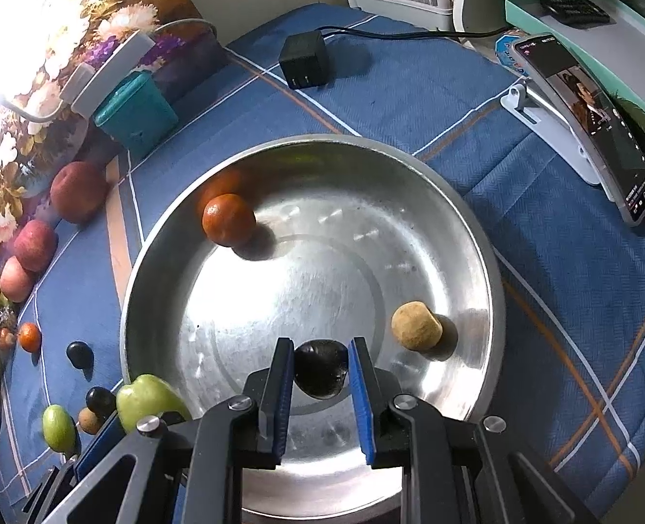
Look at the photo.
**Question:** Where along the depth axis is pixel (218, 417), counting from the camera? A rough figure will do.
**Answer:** 7 cm

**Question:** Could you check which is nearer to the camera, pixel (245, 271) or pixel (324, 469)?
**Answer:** pixel (324, 469)

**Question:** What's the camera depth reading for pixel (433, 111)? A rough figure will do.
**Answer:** 21 cm

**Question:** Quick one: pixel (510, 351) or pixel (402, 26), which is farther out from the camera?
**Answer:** pixel (402, 26)

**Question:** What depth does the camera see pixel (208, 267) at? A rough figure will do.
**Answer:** 21 cm

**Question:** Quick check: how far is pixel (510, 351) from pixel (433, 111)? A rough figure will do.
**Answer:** 19 cm

